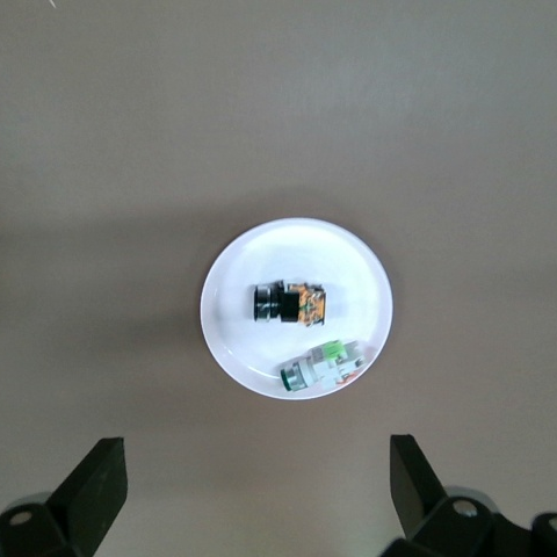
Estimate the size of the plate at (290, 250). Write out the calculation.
True size ≈ 18.5 cm
Edges: (201, 309), (391, 309)
Size in pixels = 391 − 201 = 190 px
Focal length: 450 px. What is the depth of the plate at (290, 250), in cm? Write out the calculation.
Distance from the camera = focal length × true size ÷ size in pixels = 450 × 18.5 ÷ 190 = 43.8 cm
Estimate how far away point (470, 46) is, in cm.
38.6
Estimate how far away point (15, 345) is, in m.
0.45
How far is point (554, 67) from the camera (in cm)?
39.2
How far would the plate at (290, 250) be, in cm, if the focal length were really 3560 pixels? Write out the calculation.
Distance from the camera = focal length × true size ÷ size in pixels = 3560 × 18.5 ÷ 190 = 346.6 cm
